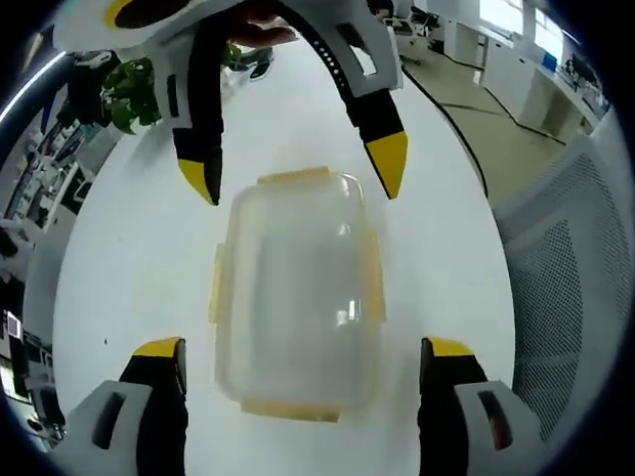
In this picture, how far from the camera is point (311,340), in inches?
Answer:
7.2 inches.
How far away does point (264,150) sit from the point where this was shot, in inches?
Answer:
12.1 inches.
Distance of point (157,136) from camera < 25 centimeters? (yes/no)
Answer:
No.
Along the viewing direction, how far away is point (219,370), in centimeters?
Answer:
18.1 centimeters.
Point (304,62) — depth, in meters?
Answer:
0.466 meters.
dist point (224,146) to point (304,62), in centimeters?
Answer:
37.9 centimeters.
